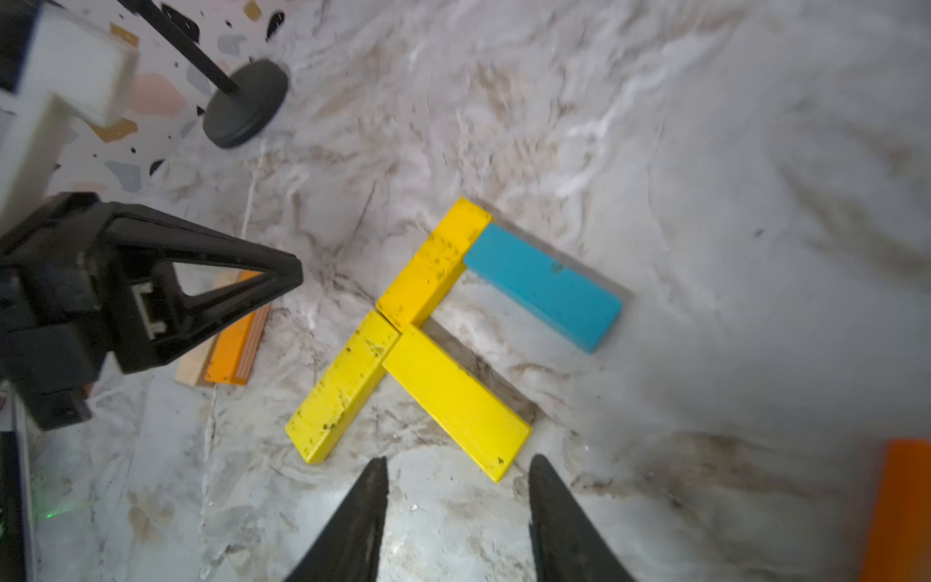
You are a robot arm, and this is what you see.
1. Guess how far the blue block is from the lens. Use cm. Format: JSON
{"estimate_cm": 17.4}
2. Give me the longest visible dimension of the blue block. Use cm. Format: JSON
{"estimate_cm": 8.8}
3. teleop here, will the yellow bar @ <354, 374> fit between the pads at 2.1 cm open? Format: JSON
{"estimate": false}
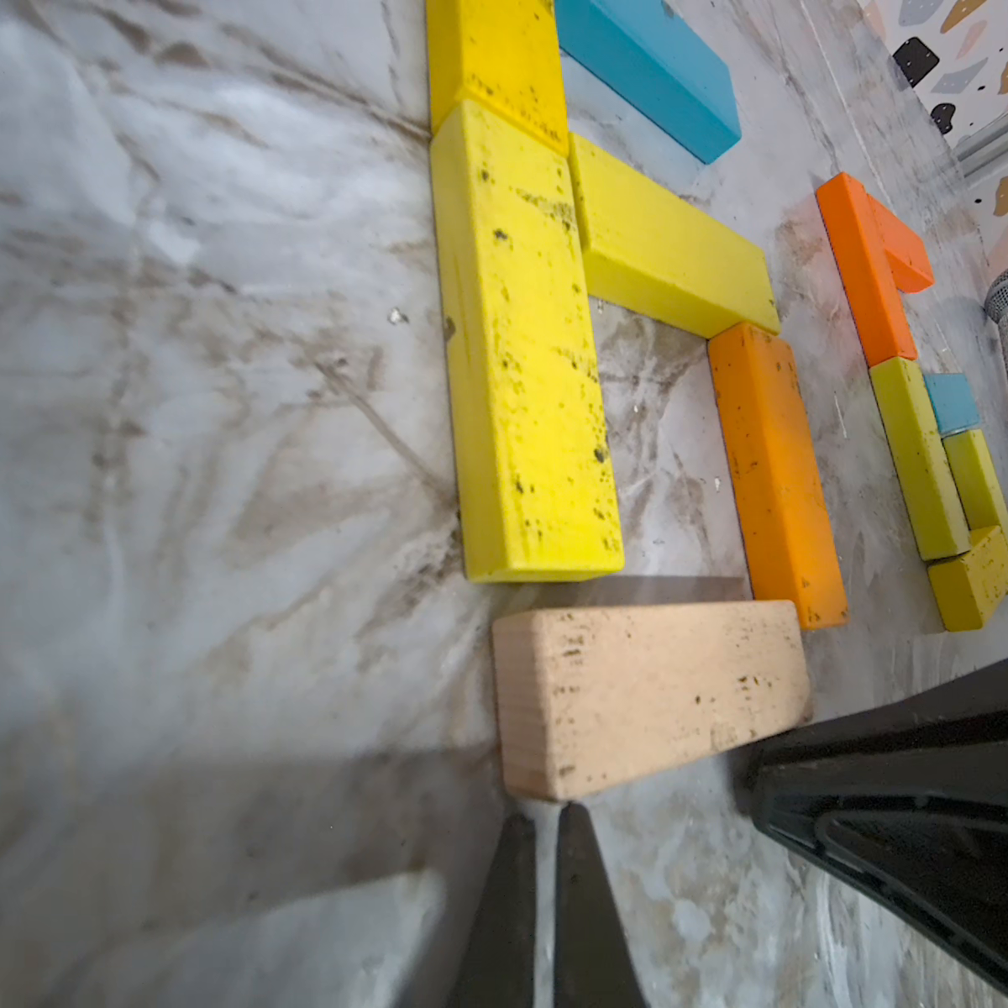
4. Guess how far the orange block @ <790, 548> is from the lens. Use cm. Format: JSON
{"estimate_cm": 15.7}
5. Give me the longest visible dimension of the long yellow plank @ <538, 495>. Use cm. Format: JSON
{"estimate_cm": 9.0}
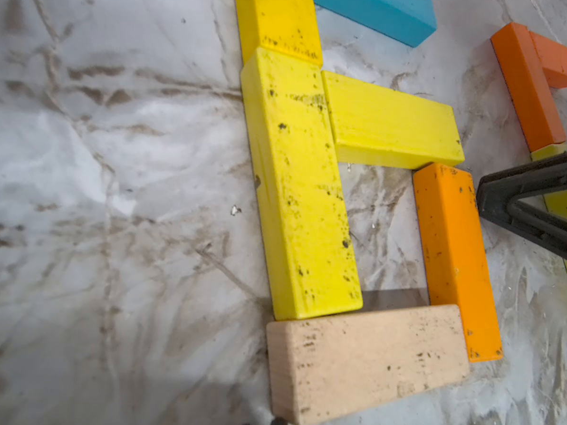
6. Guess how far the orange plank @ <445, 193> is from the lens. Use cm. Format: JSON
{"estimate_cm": 15.0}
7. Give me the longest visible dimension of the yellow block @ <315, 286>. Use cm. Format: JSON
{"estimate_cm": 8.8}
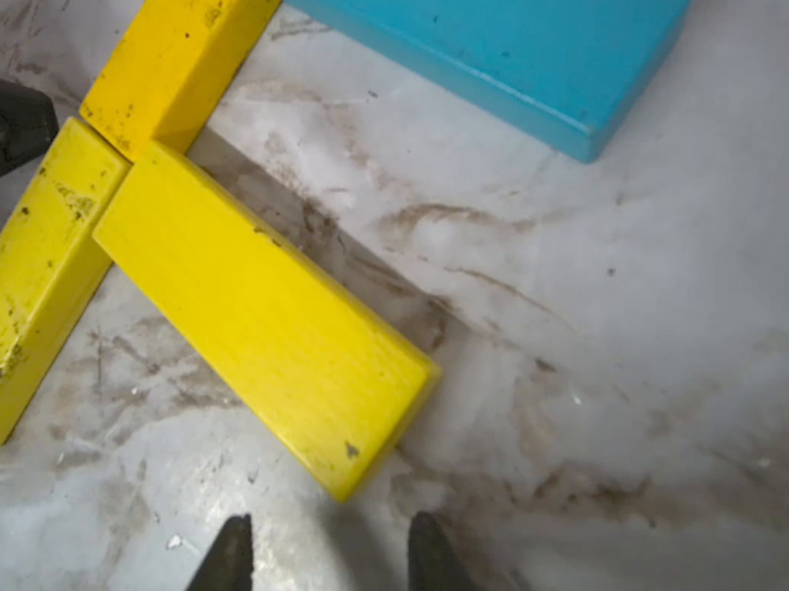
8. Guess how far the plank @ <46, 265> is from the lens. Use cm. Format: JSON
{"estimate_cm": 13.7}
